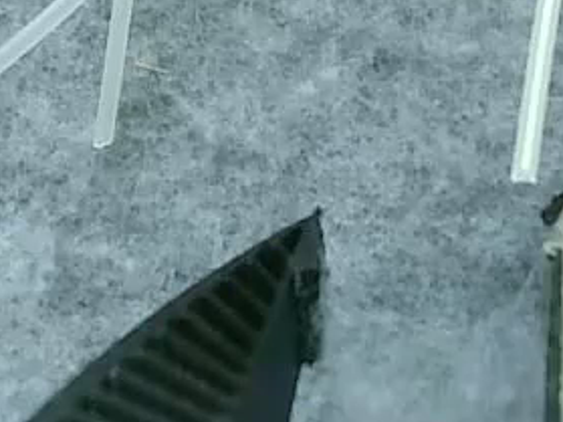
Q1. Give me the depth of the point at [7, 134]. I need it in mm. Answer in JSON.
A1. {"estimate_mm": 161}

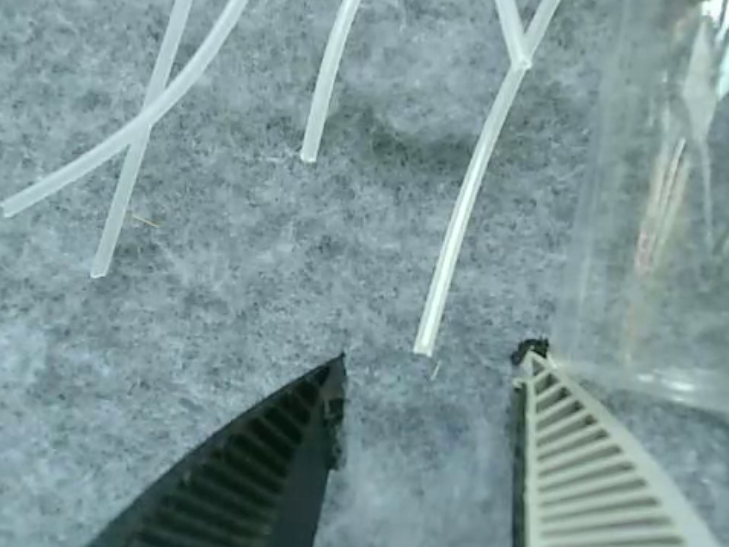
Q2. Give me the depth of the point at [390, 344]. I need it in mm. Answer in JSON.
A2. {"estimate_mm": 135}

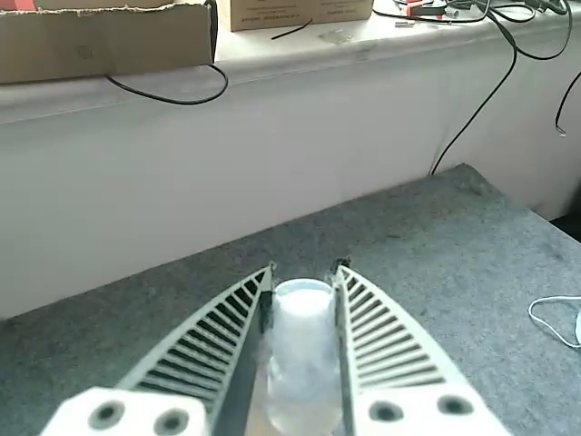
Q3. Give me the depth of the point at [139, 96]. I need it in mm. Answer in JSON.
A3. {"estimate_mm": 370}

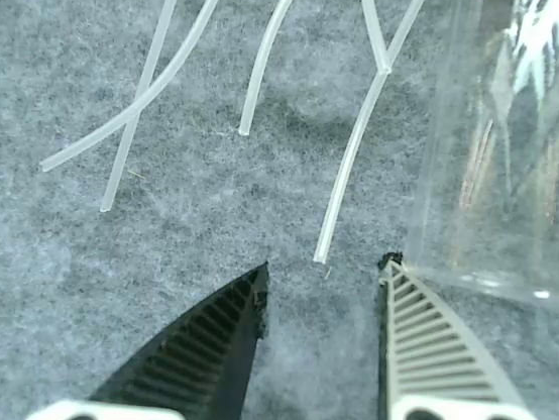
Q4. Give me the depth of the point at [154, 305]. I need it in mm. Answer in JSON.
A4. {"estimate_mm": 142}

